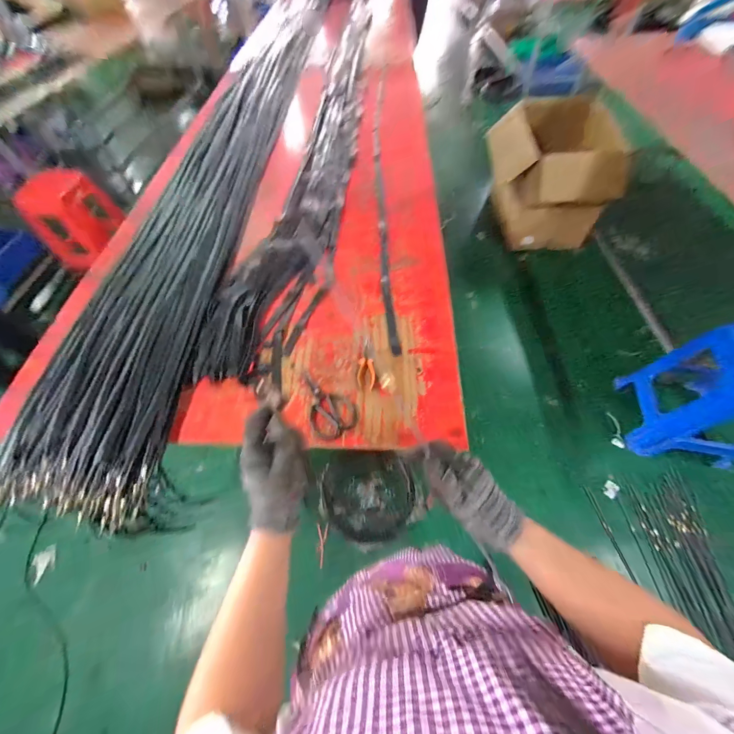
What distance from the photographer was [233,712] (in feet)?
0.894

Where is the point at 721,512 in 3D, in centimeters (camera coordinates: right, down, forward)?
(147.9, 60.9, 132.1)

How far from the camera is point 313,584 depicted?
1199mm

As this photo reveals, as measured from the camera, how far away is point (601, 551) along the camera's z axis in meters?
1.223

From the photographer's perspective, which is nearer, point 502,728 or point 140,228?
point 502,728

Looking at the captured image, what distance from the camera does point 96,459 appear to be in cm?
69.1

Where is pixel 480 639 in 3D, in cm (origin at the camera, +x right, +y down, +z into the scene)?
(10.0, 23.9, 27.8)

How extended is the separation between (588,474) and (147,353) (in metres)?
1.686

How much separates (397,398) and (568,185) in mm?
1690

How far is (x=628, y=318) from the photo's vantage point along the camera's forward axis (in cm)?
150.5

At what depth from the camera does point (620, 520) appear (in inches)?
49.90

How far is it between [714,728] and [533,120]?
2.492 metres

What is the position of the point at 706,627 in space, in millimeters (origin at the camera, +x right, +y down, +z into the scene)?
(1189, 913, 1107)

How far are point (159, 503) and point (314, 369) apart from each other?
481mm

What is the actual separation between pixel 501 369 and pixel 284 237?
124.0 centimetres

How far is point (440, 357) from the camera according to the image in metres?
0.836

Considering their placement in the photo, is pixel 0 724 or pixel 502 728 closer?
pixel 502 728

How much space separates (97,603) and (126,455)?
1043 millimetres

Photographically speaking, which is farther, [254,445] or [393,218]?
[393,218]

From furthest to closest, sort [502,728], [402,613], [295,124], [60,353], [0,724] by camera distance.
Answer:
[295,124], [0,724], [60,353], [402,613], [502,728]

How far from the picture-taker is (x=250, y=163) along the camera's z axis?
4.506ft

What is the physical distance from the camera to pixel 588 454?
1391mm

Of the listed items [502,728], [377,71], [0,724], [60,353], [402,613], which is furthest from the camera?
[377,71]
